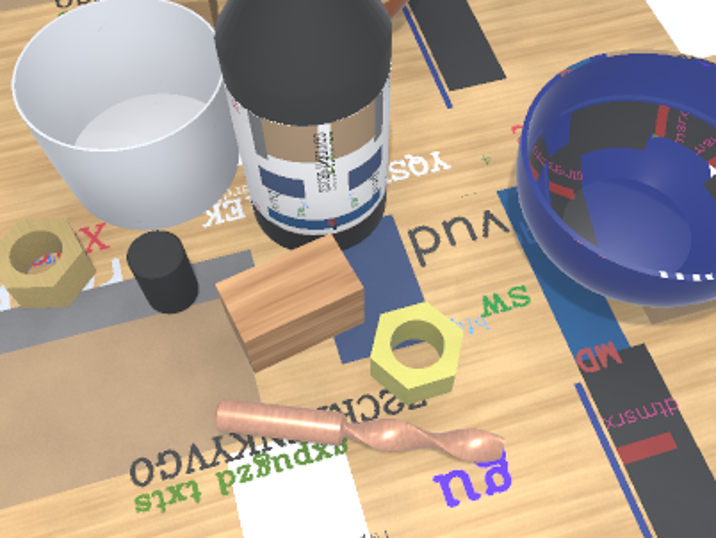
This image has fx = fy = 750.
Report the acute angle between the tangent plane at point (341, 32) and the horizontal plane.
58°

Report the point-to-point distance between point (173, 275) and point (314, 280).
2.1 inches

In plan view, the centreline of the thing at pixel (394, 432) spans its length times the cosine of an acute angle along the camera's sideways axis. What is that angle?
8°

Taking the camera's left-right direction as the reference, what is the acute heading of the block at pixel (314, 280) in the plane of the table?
27°

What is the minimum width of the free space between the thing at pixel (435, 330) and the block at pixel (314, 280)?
0.3 inches

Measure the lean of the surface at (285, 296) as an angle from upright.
90°

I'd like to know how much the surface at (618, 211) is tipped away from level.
0°

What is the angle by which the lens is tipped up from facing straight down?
31°

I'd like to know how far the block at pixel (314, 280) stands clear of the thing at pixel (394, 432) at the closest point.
0.6 inches

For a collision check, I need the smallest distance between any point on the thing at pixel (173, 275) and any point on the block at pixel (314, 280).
0.6 inches

